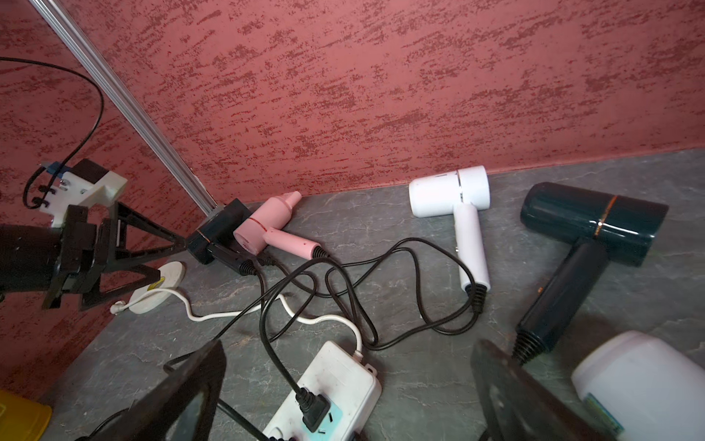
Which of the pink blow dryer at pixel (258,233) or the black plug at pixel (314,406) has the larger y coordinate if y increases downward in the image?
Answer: The black plug
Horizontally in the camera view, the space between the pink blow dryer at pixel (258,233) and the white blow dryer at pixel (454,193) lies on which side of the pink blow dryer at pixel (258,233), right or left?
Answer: Right
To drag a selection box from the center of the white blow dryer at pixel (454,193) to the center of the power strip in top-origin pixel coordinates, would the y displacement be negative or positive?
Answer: Positive
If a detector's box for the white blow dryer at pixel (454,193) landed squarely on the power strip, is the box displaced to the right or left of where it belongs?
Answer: Left
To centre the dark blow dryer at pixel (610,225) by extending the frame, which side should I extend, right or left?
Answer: Right
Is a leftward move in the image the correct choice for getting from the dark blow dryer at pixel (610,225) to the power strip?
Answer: Yes
